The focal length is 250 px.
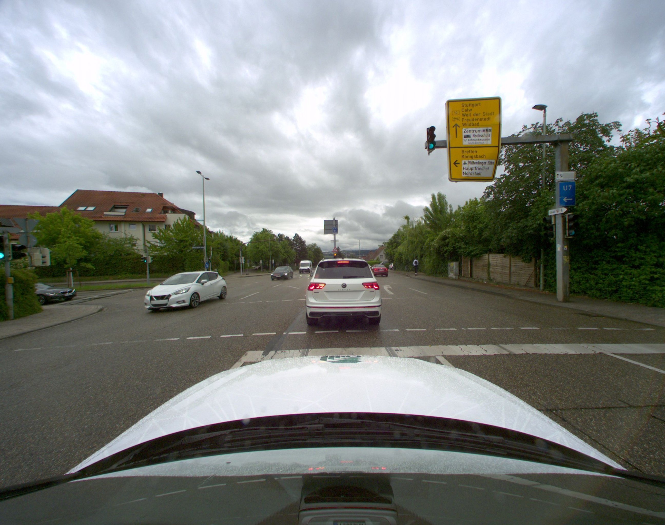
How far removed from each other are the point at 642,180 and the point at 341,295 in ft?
31.8

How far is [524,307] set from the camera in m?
8.52

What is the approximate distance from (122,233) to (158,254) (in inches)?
476

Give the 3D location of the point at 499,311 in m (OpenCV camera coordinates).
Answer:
(5.08, 1.54, 7.77)

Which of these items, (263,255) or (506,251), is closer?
(506,251)

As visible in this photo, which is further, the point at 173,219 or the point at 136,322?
the point at 173,219

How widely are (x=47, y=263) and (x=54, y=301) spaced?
6280 mm

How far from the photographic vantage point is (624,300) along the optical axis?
341 inches

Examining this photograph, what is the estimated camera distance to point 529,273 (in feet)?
43.4

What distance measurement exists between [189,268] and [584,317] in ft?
126

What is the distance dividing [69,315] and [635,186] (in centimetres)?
1971

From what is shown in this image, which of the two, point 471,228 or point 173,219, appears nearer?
point 471,228

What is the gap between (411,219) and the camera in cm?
3487

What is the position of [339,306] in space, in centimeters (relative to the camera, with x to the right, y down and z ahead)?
(6, 97, 540)

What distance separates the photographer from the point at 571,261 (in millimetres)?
10504

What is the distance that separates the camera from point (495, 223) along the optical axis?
1450cm

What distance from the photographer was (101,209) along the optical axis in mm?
38924

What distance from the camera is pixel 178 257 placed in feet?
112

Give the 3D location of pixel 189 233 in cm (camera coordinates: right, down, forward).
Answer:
(-2094, -380, 3532)

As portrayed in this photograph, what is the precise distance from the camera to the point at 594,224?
9368mm

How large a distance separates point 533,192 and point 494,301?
24.1 ft

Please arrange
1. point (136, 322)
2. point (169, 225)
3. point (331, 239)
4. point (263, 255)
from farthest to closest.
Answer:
point (263, 255)
point (169, 225)
point (331, 239)
point (136, 322)

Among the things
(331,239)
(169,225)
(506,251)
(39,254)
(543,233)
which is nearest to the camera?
(543,233)
